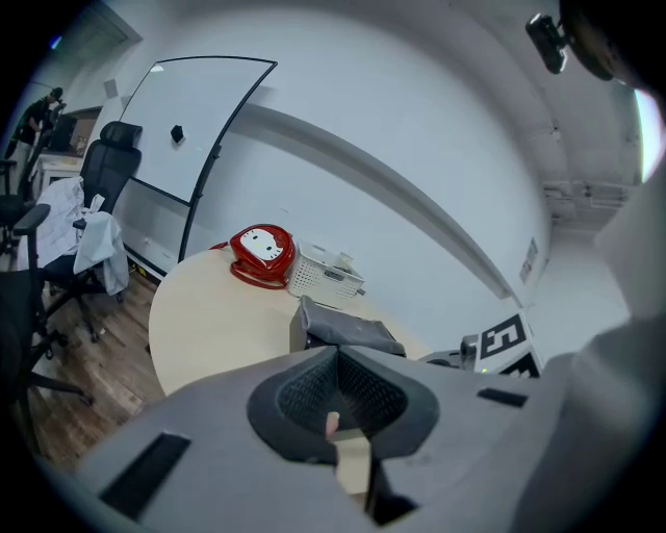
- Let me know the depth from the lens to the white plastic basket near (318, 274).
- roughly 48.8 centimetres
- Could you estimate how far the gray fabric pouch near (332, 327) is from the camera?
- roughly 27.4 centimetres
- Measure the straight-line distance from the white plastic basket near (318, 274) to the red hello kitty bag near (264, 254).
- roughly 18.2 centimetres
